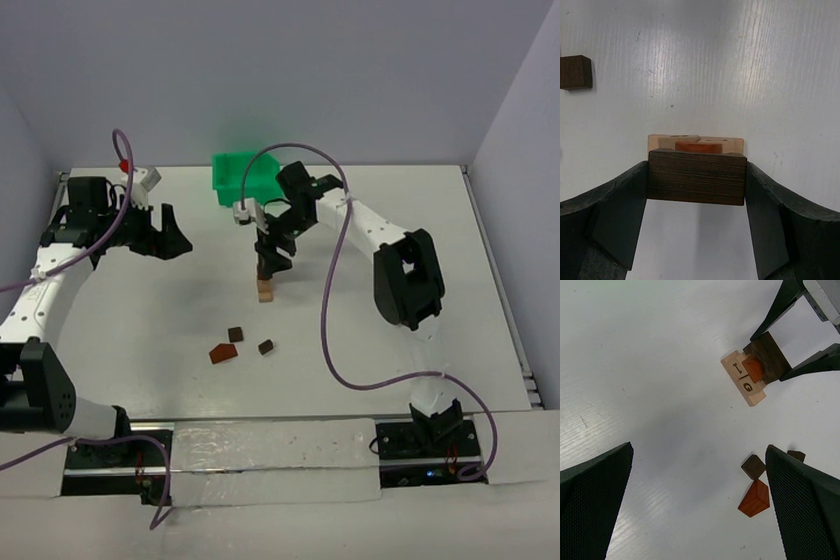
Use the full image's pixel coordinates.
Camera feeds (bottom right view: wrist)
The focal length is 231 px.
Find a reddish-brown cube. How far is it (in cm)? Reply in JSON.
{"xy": [754, 368], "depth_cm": 31.6}
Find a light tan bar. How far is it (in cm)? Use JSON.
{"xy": [742, 379], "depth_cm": 35.0}
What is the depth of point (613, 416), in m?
0.307
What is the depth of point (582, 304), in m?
0.301
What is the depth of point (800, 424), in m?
0.418
